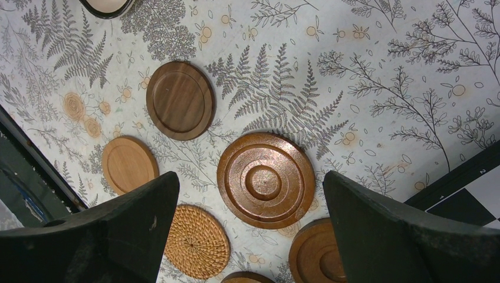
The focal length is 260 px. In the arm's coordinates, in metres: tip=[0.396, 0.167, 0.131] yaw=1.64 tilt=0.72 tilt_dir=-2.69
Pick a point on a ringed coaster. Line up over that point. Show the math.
Ringed coaster: pixel (266, 181)
Where the gripper would land: (290, 136)
Offset right in the picture ≈ -0.025 m
Offset up in the picture ≈ -0.050 m
Picture right, in the arm's axes = (cos(yaw), sin(yaw)) = (cos(1.64), sin(1.64)) = (-0.069, 0.998)
Picture up, in the arm's axes = (-sin(yaw), cos(yaw)) = (-0.998, -0.069)
Move = offset right × picture right + offset up × picture up = -0.025 × (-0.069, 0.998) + (-0.050) × (-0.998, -0.069) = (0.052, -0.021) m
Goal = tip + move = (0.396, 0.167) + (0.052, -0.021) = (0.448, 0.146) m
Length of the move = √(0.052² + (-0.021)²) = 0.056 m
Already lined up (within 0.02 m)? 0.056 ≥ 0.02, so no
